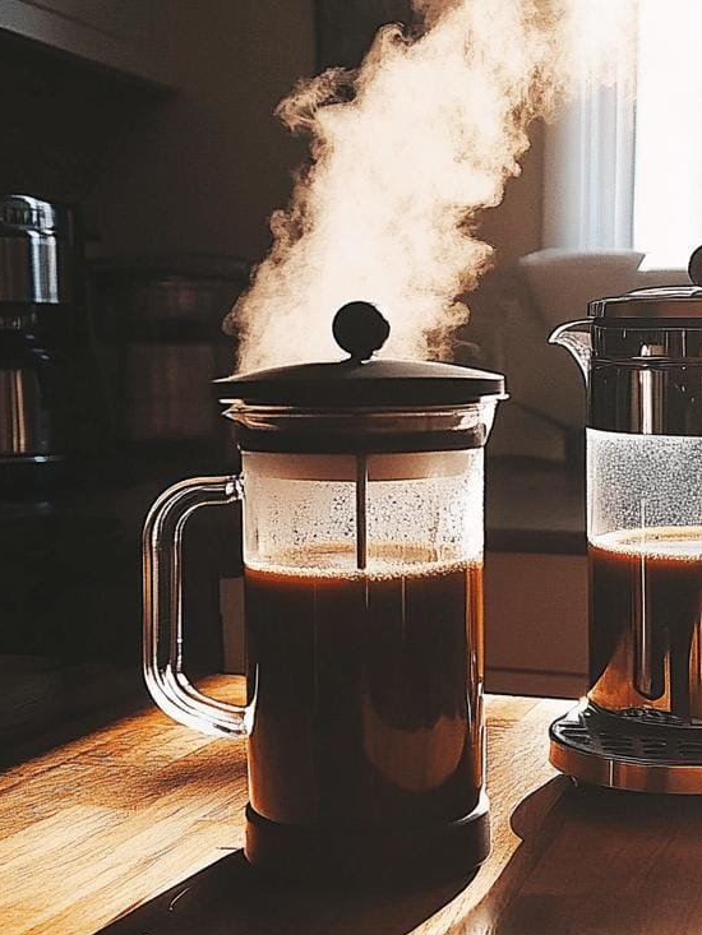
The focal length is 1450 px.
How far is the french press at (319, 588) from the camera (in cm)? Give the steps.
Opposite edges: (348, 302), (330, 873)
Actual size ≈ 27.4 cm
Size in pixels = √((348 − 330)² + (873 − 302)²) = 571 px
Depth = focal length × actual size / size in pixels = 1450 × 27.4 / 571 = 69.6 cm
